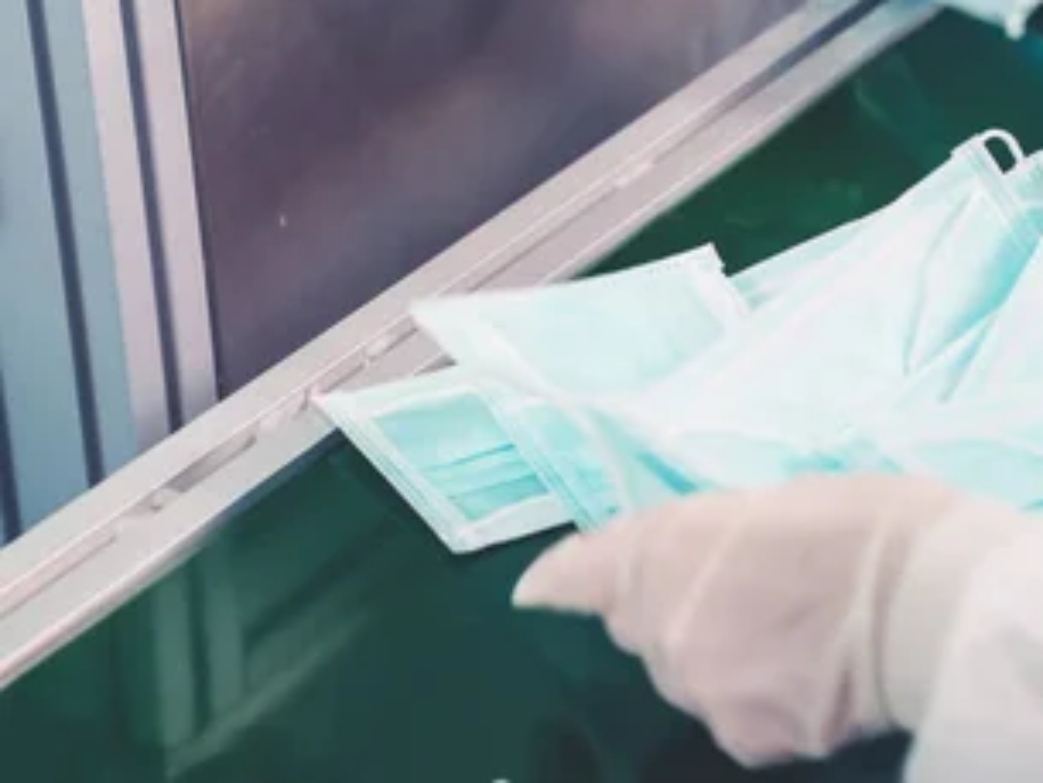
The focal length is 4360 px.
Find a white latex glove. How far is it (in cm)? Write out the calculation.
Pixel: (781, 603)
Edge pixels: (518, 603), (962, 589)
Size in pixels = √((962 - 518)² + (603 - 589)²) = 444 px
Physical size ≈ 12.5 cm
Distance from the camera = focal length · physical size / size in pixels = 4360 · 12.5 / 444 = 122.7 cm
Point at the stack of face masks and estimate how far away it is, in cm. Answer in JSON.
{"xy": [928, 370], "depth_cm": 140.6}
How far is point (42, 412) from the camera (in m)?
1.828
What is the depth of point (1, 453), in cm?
185.2
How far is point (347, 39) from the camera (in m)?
1.839
